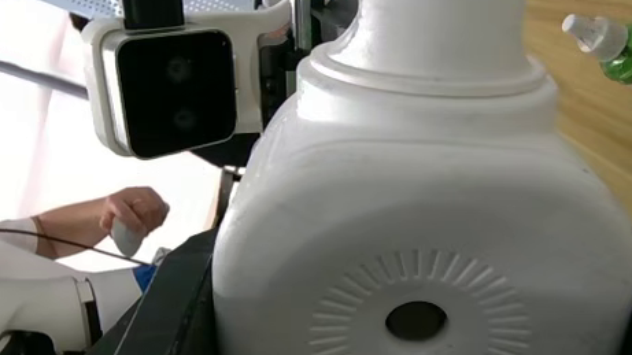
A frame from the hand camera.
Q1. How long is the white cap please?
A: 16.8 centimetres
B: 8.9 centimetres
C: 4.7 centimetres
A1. C: 4.7 centimetres

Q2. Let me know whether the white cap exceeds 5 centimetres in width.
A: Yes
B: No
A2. B: No

